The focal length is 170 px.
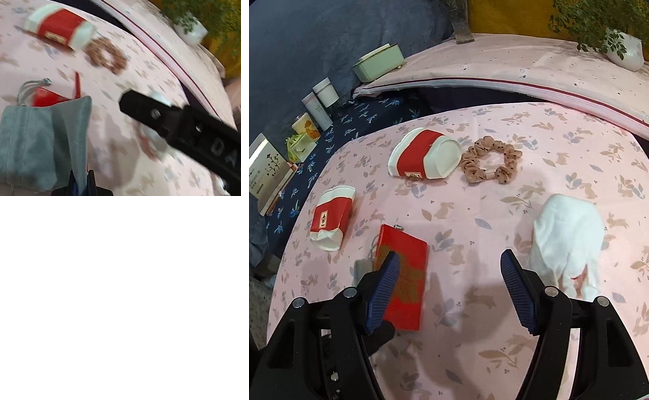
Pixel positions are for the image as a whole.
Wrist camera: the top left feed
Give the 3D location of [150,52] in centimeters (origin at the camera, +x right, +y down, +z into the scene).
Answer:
(8.3, -12.1, 44.4)

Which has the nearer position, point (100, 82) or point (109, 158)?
point (109, 158)

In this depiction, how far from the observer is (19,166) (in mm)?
101

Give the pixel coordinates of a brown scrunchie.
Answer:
(106, 54)

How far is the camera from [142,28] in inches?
17.01

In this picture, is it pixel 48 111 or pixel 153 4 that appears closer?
pixel 48 111

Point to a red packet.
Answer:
(45, 97)

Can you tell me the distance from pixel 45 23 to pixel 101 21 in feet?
0.65

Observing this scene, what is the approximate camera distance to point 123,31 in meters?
0.42

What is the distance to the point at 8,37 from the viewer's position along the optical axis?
0.600ft

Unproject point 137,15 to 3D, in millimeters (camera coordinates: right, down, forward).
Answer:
(56, -228, 433)

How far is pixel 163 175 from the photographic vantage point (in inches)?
8.55

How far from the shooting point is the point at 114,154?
183 mm

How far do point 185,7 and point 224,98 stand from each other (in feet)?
1.53

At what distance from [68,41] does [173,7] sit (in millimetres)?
601

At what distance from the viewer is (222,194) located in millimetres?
306

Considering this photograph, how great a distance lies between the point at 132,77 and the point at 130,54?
73 mm

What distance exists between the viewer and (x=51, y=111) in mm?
132

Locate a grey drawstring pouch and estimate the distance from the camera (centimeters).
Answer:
[37,145], 11.4 centimeters

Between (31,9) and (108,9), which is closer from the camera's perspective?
(31,9)
